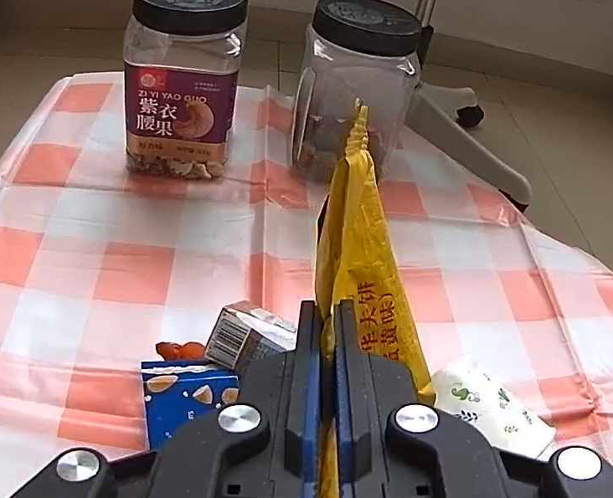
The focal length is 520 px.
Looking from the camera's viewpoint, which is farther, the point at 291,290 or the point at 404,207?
the point at 404,207

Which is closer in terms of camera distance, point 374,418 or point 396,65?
point 374,418

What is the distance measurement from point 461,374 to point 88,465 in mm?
264

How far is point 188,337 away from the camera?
13.86 inches

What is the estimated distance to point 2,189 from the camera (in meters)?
0.413

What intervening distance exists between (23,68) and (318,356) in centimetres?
124.4

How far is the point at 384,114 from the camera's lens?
1.436 feet

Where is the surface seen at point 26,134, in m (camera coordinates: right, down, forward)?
(-0.293, -0.112, 0.472)

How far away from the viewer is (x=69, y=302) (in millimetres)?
352

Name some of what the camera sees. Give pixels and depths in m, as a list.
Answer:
- checked tablecloth (137, 274): 0.382 m
- yellow snack wrapper (363, 274): 0.130 m

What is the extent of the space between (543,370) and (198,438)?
0.367m

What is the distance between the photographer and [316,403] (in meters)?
0.089

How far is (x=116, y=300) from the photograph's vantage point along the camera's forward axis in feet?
1.190

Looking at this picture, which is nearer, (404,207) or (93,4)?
(404,207)

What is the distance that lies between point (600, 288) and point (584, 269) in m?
0.027

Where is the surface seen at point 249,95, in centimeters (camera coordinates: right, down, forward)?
(-6.5, -17.3, 56.7)

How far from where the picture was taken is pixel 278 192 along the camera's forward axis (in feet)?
1.523

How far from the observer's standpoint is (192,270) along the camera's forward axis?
0.393 metres
